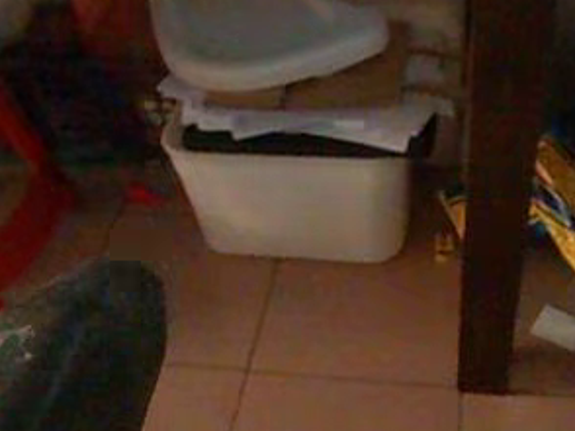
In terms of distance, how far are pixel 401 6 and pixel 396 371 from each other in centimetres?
46.9

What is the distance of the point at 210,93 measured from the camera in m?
1.00

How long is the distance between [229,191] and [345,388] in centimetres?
29.3

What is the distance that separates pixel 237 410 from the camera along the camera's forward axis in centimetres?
97.4

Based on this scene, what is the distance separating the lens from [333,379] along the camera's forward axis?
3.228ft

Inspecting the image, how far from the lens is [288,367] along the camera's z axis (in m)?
1.01

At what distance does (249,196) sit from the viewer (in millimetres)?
1047

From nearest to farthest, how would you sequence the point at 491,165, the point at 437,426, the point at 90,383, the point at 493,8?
the point at 90,383 < the point at 493,8 < the point at 491,165 < the point at 437,426

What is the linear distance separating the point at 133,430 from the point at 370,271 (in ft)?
3.36

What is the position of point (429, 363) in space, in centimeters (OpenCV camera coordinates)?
(17.7, 18.5, 97.8)

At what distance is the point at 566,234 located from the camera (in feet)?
3.00

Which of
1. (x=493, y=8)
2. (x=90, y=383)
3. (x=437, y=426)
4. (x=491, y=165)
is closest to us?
(x=90, y=383)

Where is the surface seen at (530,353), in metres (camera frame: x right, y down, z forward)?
(0.303, 0.172, 0.961)

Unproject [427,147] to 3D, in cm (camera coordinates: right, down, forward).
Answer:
(16.7, -8.0, 94.6)

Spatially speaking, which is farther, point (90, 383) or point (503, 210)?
point (503, 210)

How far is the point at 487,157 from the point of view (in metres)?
0.69

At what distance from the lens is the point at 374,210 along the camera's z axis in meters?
1.02

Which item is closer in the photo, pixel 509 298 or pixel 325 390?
pixel 509 298

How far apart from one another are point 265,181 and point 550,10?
50.7 cm

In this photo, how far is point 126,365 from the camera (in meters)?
0.09

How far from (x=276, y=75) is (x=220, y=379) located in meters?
0.38

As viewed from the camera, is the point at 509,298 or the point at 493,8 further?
the point at 509,298

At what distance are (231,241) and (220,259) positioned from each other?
0.04 metres
